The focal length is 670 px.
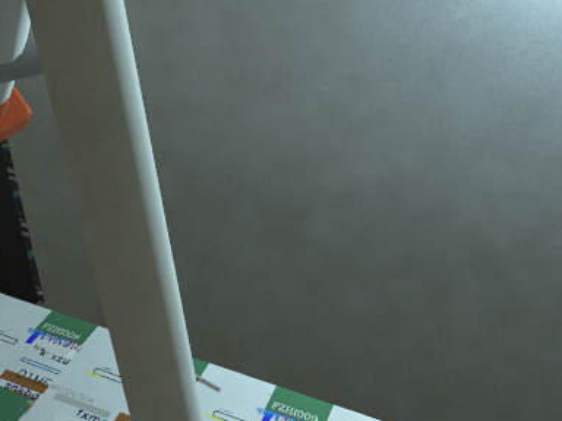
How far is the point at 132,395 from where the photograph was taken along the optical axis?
1.148ft

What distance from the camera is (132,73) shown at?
301 mm

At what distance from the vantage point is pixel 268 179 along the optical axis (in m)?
1.026

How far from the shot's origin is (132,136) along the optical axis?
11.93 inches

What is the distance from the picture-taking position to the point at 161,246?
32.7 centimetres
